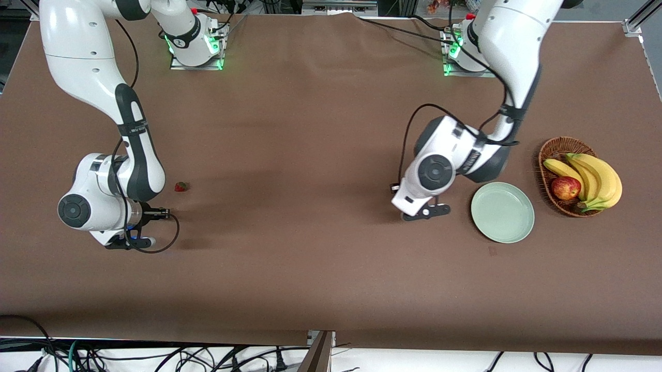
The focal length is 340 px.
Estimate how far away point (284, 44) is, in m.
1.278
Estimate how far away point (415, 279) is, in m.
1.016
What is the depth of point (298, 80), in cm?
123.3
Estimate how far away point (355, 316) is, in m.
0.981
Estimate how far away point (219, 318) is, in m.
0.979
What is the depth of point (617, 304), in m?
0.994
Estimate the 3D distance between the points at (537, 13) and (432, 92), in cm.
63.5
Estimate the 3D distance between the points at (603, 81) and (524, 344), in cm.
98.9
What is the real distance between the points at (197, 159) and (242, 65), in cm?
39.9
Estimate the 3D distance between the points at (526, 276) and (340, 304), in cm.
56.7
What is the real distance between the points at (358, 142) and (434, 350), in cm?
67.6
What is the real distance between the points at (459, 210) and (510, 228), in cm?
16.5
